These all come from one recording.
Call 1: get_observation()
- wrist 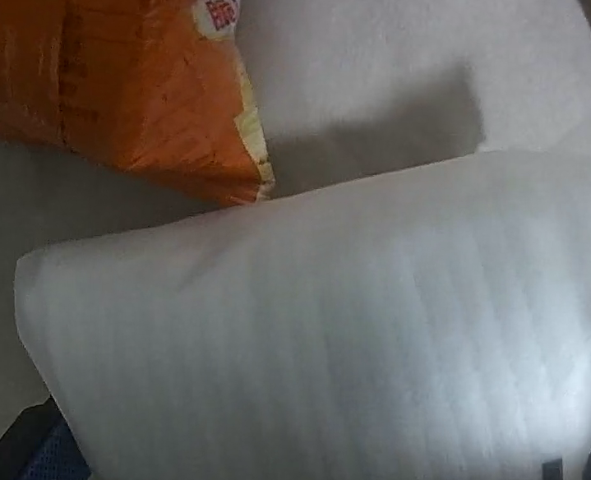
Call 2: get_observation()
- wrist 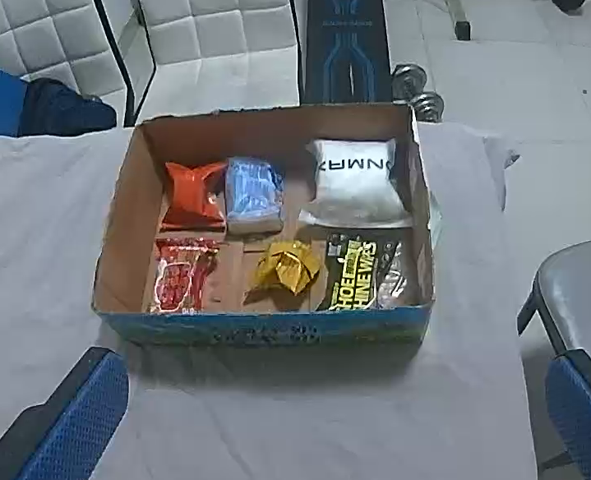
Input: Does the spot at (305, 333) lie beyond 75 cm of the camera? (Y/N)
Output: N.
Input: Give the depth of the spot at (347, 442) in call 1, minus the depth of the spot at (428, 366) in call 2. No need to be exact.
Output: -45 cm.
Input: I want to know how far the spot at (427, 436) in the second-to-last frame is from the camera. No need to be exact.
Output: Approximately 7 cm.
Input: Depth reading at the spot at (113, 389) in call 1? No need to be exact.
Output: Approximately 8 cm.
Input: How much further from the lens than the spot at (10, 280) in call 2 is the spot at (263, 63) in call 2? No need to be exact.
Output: Approximately 63 cm.
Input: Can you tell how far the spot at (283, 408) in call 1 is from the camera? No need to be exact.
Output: Approximately 7 cm.
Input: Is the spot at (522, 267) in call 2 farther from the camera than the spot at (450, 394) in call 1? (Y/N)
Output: Y.
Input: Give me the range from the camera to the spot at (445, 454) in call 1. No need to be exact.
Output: Approximately 7 cm.
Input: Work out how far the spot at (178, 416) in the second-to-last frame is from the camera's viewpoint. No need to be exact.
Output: Approximately 8 cm.
